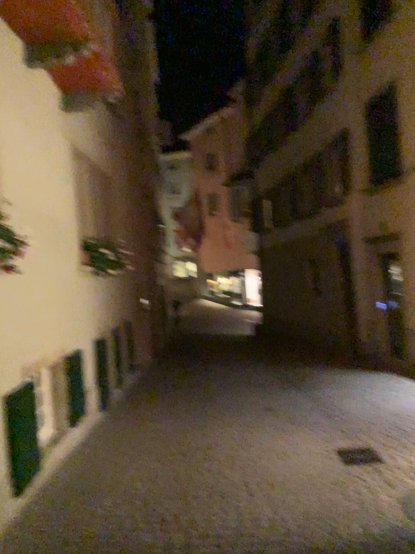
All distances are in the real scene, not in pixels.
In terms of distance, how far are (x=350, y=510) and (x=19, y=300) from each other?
3.12 m

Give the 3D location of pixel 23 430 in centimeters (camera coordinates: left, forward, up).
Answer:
(145, 366, -126)

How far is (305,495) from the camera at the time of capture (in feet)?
12.8

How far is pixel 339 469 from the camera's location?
14.6 feet

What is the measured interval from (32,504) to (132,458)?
4.11ft

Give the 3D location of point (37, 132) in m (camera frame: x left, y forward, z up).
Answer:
(1.60, 4.35, 1.31)

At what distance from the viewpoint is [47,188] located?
4.53 m

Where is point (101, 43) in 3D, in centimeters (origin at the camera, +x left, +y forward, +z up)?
(102, 450, 221)

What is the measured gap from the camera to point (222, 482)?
167 inches

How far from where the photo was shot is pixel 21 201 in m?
3.99

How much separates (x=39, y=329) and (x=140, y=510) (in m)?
1.83

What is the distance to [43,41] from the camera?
4258 millimetres

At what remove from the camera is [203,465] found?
4.71 meters

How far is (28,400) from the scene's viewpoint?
374 centimetres

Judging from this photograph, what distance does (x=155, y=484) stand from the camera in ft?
14.0
